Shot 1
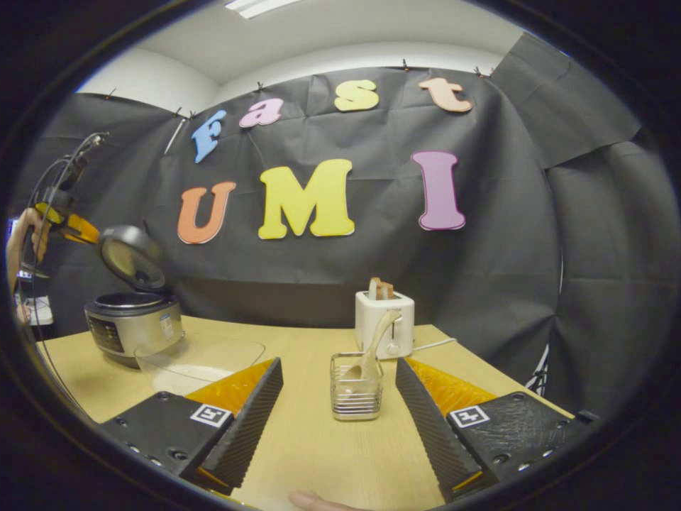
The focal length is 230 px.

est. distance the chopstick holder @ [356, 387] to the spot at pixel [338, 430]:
3 inches
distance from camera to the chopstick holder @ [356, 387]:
10 inches
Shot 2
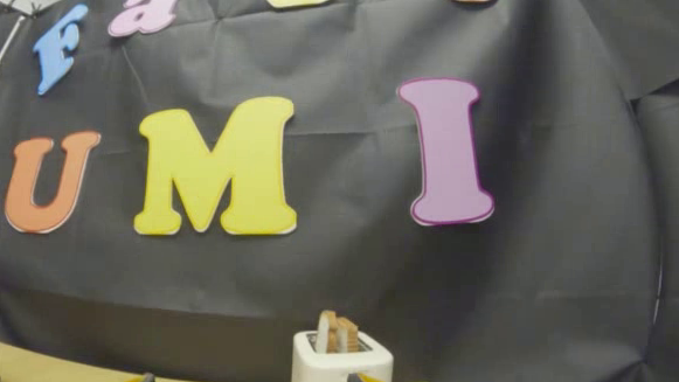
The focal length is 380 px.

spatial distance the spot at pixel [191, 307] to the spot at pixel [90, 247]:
11 inches
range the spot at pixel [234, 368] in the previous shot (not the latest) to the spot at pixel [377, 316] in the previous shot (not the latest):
13 inches
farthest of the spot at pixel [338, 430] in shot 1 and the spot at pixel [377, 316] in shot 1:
the spot at pixel [377, 316] in shot 1
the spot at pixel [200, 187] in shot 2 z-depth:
28 inches
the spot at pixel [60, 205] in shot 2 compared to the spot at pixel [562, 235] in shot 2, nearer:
the spot at pixel [562, 235] in shot 2
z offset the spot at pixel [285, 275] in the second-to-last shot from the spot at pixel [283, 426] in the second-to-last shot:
20 inches
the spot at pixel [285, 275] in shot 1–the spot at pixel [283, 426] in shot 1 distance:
22 inches
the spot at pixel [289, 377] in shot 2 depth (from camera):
24 inches
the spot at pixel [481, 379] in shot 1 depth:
13 inches
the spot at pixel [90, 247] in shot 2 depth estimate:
27 inches
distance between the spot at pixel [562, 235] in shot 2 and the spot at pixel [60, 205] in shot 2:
42 inches
